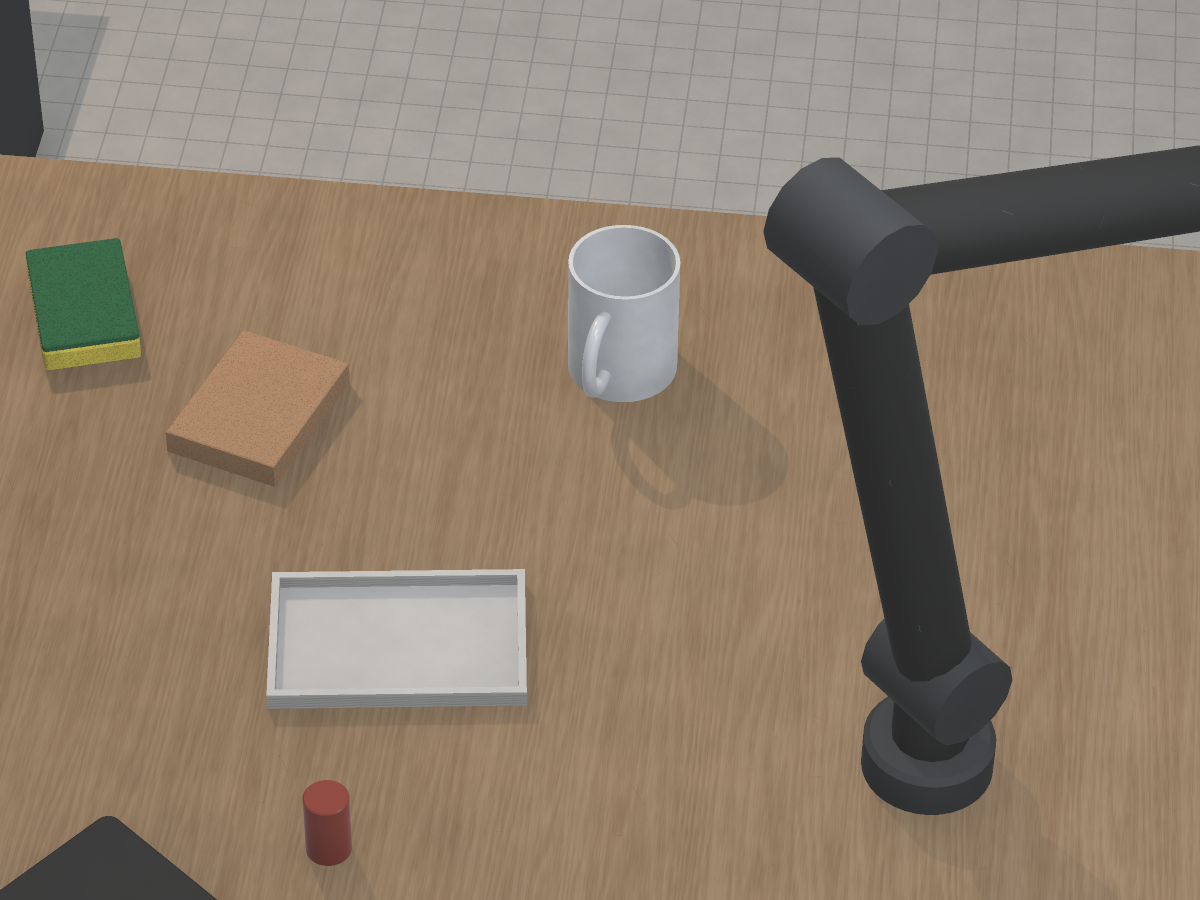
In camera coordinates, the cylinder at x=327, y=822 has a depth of 8 ft.
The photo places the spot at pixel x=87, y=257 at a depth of 9 ft.
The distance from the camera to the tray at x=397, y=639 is 9 ft.
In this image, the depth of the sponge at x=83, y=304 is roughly 9 ft.
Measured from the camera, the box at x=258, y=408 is 9 ft away.
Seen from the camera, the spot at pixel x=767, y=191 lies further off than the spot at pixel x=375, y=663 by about 6 ft.
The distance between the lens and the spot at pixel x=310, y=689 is 8 ft.
